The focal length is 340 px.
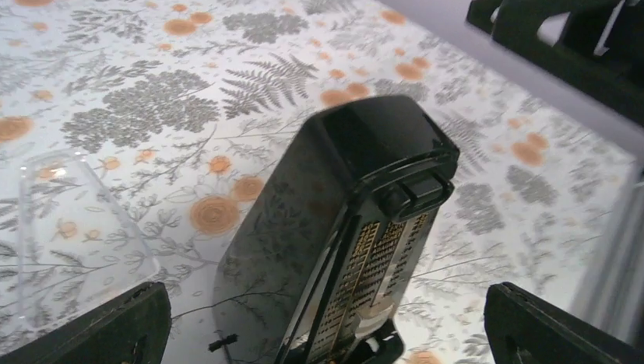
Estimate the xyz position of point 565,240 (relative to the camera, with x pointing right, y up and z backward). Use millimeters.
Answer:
(253, -61, -348)

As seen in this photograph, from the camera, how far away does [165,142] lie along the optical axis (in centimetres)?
32.2

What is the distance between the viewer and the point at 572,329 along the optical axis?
0.065 metres

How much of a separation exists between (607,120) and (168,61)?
0.639 meters

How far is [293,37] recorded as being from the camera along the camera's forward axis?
0.492 m

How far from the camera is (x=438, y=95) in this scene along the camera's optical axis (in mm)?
471

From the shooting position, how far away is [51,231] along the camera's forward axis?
249 mm

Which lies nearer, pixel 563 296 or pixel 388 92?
pixel 563 296

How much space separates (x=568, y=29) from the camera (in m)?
0.201

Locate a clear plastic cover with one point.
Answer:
[68, 219]

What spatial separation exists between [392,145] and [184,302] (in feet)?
0.701

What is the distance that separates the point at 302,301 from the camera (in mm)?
112

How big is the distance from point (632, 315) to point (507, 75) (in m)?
0.394

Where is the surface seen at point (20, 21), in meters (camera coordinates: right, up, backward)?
(-0.356, 0.190, -0.393)

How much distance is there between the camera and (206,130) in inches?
13.52

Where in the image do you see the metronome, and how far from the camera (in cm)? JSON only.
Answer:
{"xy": [356, 219], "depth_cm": 8.6}

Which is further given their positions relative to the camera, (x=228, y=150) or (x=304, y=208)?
(x=228, y=150)

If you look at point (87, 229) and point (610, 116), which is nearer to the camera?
point (87, 229)

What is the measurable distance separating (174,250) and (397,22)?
0.539 m
